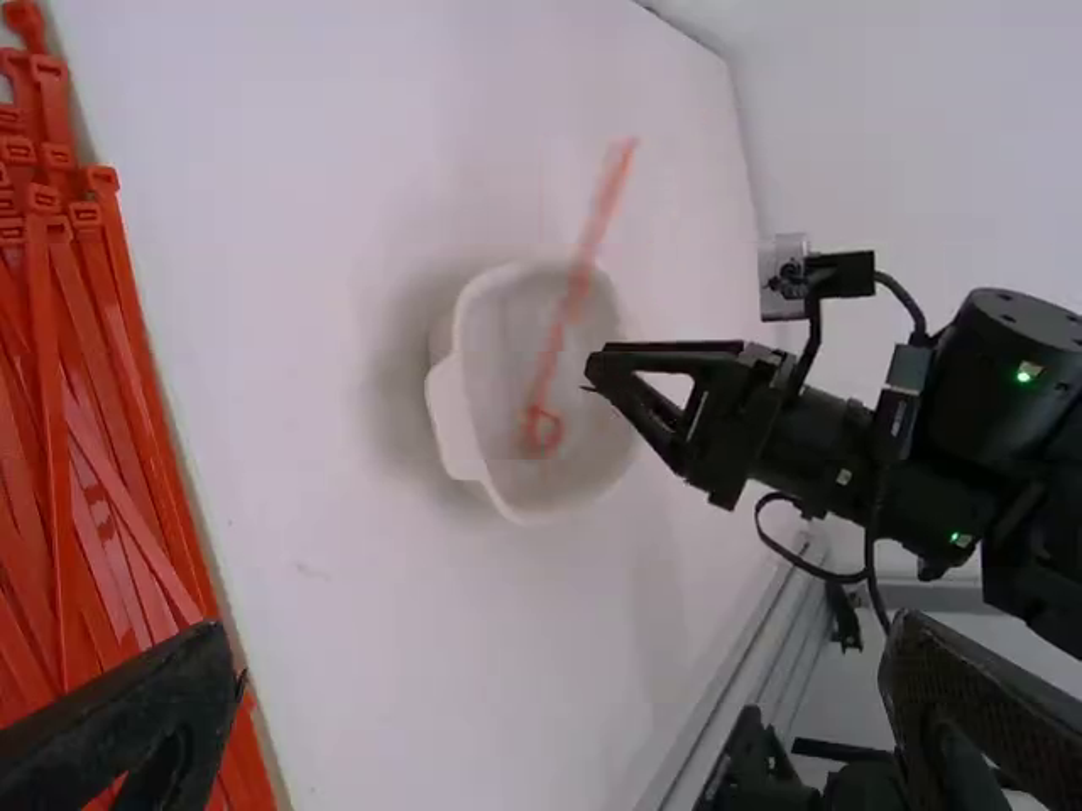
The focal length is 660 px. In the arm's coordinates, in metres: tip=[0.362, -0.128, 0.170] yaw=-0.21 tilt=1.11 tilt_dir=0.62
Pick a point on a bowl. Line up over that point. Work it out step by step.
Bowl: at (455, 382)
Going straight down, the gripper lands at: (65, 619)
Offset right in the picture: about 0.136 m
Offset up in the picture: about 0.107 m
Picture right, in the arm's axes = (cos(yaw), sin(yaw)) = (cos(-0.21), sin(-0.21)) = (0.978, -0.208)
Picture up, in the arm's axes = (-sin(yaw), cos(yaw)) = (0.208, 0.978)
Move = offset right * picture right + offset up * picture up = 0.136 * (0.978, -0.208) + 0.107 * (0.208, 0.978) = (0.155, 0.076) m
Goal = tip + move = (0.362, -0.128) + (0.155, 0.076) = (0.517, -0.052) m
Length of the move = sqrt(0.155^2 + 0.076^2) = 0.173 m
Lined up already (within 0.02 m)? 0.173 >= 0.02, so no
